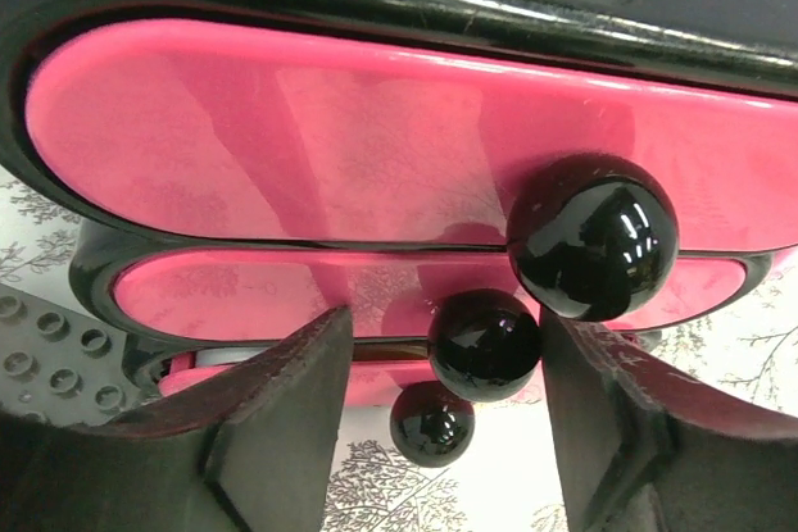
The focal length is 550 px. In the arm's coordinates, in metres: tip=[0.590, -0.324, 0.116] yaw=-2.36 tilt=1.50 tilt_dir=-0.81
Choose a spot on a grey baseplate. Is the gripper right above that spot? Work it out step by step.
Grey baseplate: at (3, 346)
Spot straight below the gripper: (444, 309)
Gap right in the picture ~ -0.136 m
Gap up in the picture ~ 0.009 m, after correcting for the viewing angle (in raw pixels, the point is below the landing spot)
Picture right, in the arm's axes = (cos(yaw), sin(yaw)) = (cos(-2.36), sin(-2.36)) = (-0.710, -0.704)
Picture up, in the arm's axes = (-sin(yaw), cos(yaw)) = (0.704, -0.710)
Move = gap right * picture right + gap up * picture up = -0.136 * (-0.710, -0.704) + 0.009 * (0.704, -0.710) = (0.103, 0.089) m
New position = tip + move = (0.590, -0.324) + (0.103, 0.089) = (0.693, -0.235) m
Distance to move = sqrt(0.103**2 + 0.089**2) = 0.136 m
Lined up (within 0.02 m)? 0.136 >= 0.02, so no
